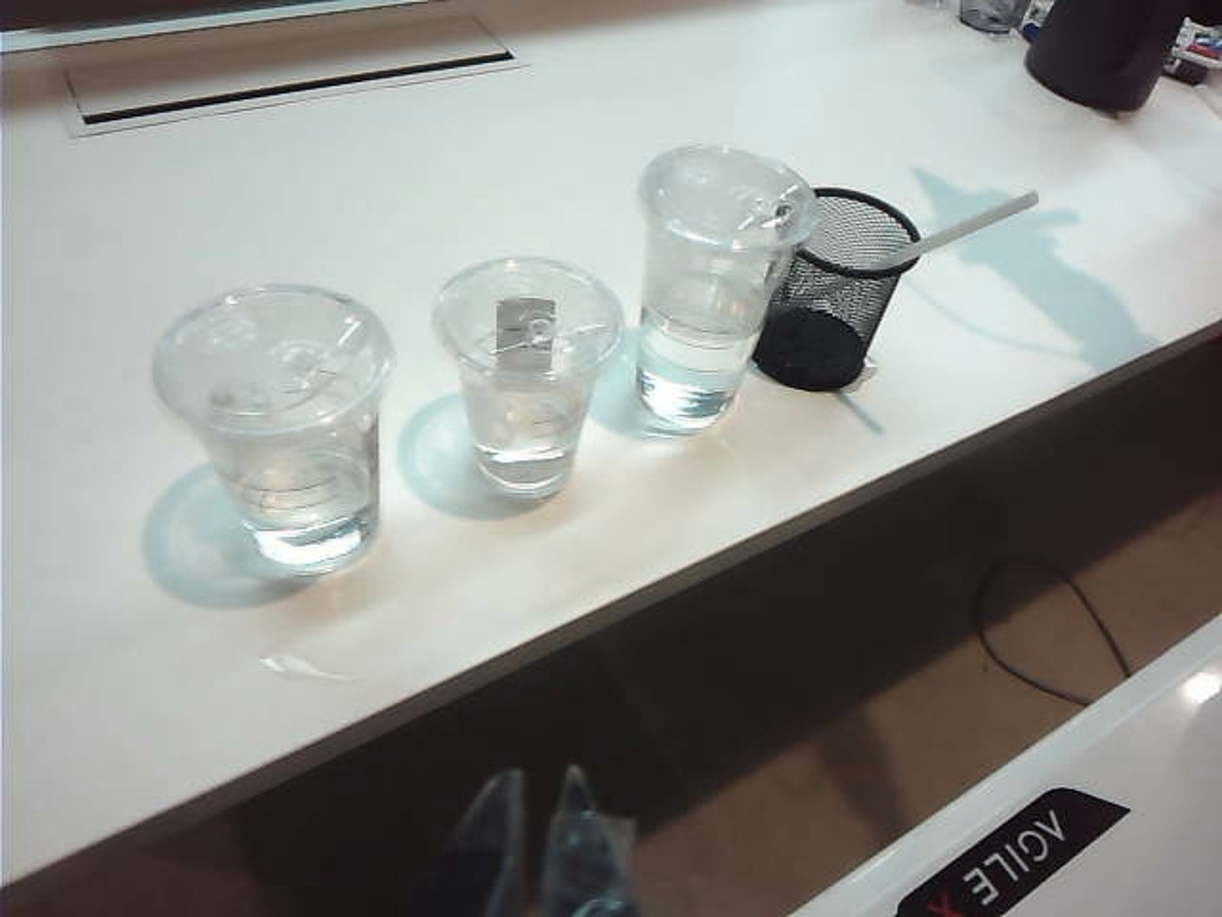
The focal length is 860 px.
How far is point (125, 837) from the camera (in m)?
0.365
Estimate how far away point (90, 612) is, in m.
0.423
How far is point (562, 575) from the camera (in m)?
0.467
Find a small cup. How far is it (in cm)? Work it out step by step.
Location: (527, 325)
Endpoints: (477, 460), (549, 261)
Size in pixels = √((549 - 477)² + (460 - 261)²) = 212 px
Real size ≈ 11.7 cm
Depth = focal length · real size / size in pixels = 860 · 11.7 / 212 = 47.5 cm
